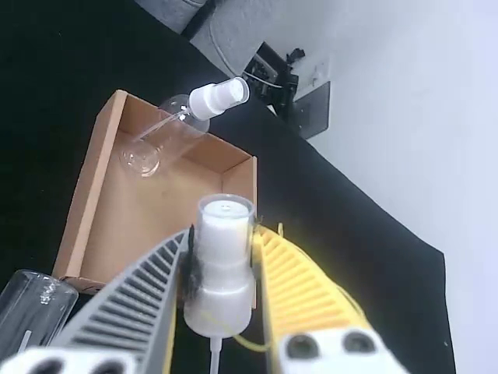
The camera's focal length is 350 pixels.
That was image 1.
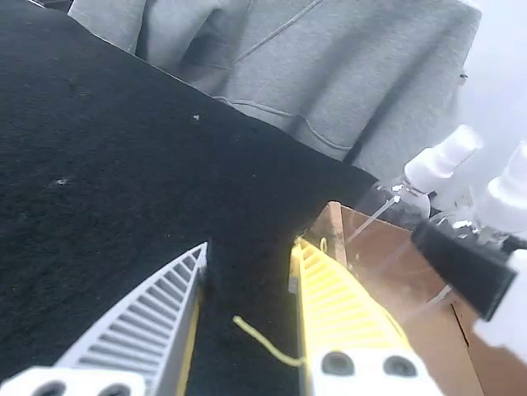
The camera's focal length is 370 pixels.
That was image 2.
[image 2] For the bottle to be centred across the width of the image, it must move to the left.
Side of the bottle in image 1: left.
